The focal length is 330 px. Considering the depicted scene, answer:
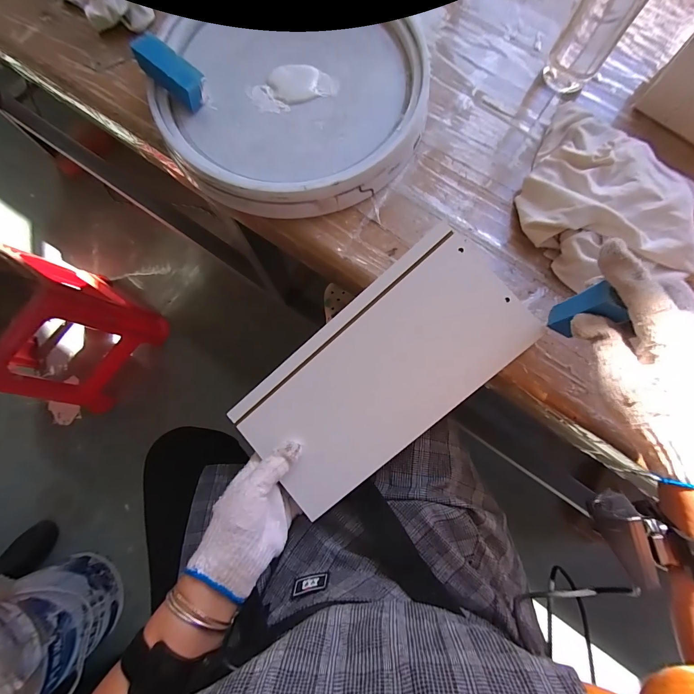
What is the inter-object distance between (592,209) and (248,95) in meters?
0.367

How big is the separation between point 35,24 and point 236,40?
26.1cm

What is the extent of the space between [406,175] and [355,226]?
0.083 m

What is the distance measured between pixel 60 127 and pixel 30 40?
927 mm

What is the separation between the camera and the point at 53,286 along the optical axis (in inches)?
30.55

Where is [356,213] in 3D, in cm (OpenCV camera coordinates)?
(1.0, -14.3, 35.1)

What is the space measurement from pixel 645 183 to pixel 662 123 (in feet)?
0.434

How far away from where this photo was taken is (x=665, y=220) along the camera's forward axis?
12.06 inches

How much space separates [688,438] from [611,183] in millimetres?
246

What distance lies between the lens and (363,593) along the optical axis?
0.997ft

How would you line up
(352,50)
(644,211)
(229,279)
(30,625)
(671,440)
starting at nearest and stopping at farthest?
(671,440) → (644,211) → (352,50) → (30,625) → (229,279)

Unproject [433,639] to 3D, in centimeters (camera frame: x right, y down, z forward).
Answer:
(5.7, 19.1, 21.5)

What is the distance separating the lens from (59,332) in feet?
3.857

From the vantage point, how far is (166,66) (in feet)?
1.062

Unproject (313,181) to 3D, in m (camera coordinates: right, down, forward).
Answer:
(-0.032, -0.162, 0.323)

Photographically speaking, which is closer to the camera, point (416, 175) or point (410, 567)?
point (410, 567)

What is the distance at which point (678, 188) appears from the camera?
1.032 feet

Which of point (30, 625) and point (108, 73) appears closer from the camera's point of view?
point (108, 73)

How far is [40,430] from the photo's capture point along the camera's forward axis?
1.071 m

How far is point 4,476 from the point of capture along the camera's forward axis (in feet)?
3.427

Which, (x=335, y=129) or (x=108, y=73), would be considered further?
(x=108, y=73)

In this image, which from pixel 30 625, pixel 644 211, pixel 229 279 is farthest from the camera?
pixel 229 279

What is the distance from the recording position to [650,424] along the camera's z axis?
0.216 m
